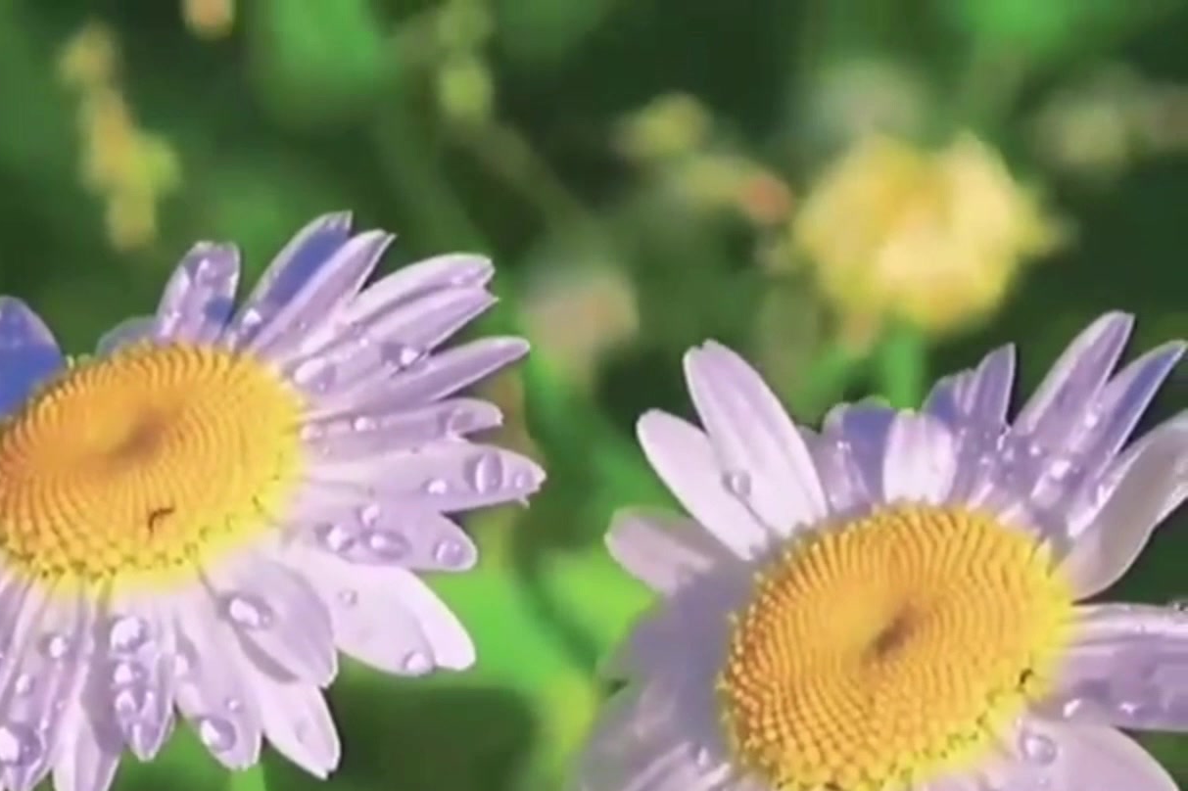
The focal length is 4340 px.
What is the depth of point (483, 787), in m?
0.331
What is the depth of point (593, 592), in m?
0.309
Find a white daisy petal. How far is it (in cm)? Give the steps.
Position in the image: (440, 477)
Edges: (310, 477), (546, 475)
Size in pixels = √((546 − 310)² + (477 − 475)²) = 236 px
Actual size ≈ 1.3 cm
Depth = focal length × actual size / size in pixels = 4340 × 1.3 / 236 = 23.9 cm
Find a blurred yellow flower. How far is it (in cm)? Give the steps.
Position in the image: (920, 234)
Edges: (793, 240), (1057, 226)
Size in pixels = √((1057 − 793)² + (240 − 226)²) = 264 px
Actual size ≈ 1.9 cm
Depth = focal length × actual size / size in pixels = 4340 × 1.9 / 264 = 31.2 cm
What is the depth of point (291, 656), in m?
0.232
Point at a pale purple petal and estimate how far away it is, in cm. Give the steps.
Position in the image: (754, 439)
Edges: (699, 347), (807, 526)
Size in pixels = √((807 − 699)² + (526 − 347)²) = 209 px
Actual size ≈ 1.2 cm
Depth = focal length × actual size / size in pixels = 4340 × 1.2 / 209 = 24.9 cm
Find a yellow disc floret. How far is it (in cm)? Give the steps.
Position in the image: (891, 649)
Edges: (730, 736), (1053, 563)
Size in pixels = √((1053 − 730)² + (736 − 563)²) = 366 px
Actual size ≈ 1.9 cm
Depth = focal length × actual size / size in pixels = 4340 × 1.9 / 366 = 22.5 cm
